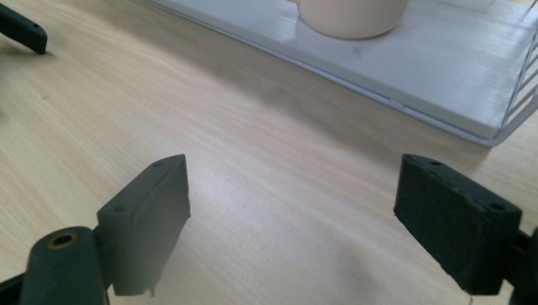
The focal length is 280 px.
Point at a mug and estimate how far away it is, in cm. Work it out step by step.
Position in the image: (352, 14)
Endpoints: (302, 19), (400, 19)
Size in the image = 400 - 302 = 98 px
Real size ≈ 7.1 cm
Depth = focal length * real size / size in the image = 280 * 7.1 / 98 = 20.3 cm
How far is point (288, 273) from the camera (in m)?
0.13
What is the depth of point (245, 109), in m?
0.19
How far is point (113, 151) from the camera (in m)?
0.17
